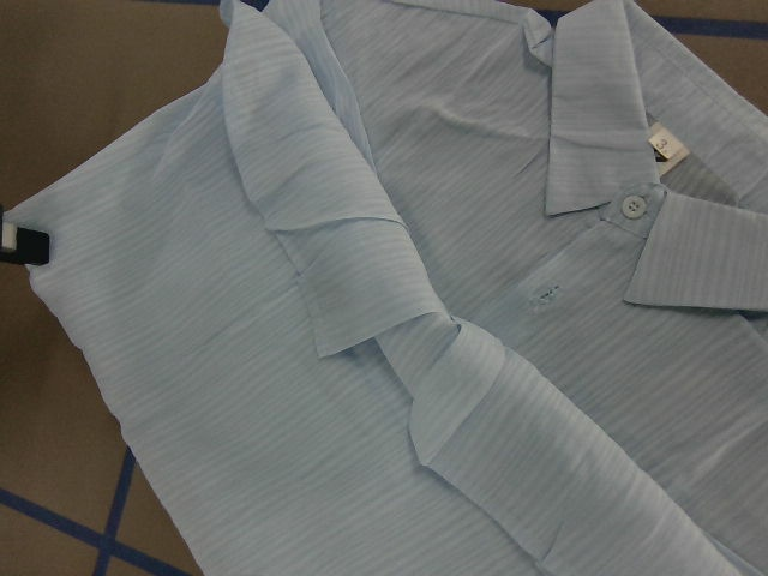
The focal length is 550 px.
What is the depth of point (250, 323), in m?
0.358
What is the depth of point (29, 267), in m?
0.409
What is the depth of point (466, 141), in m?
0.340
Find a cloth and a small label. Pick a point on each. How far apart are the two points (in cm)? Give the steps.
Cloth: at (385, 335), depth ≈ 32.7 cm
Small label: at (670, 150), depth ≈ 30.8 cm
Gap in the image plane ≈ 19.0 cm
Depth gap = 32.7 − 30.8 = 1.9 cm
Straight-line distance = √(gap in the image plane² + depth gap²) = √(19.0² + 1.9²) = 19.1 cm
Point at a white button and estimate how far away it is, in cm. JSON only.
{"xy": [633, 207], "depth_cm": 30.7}
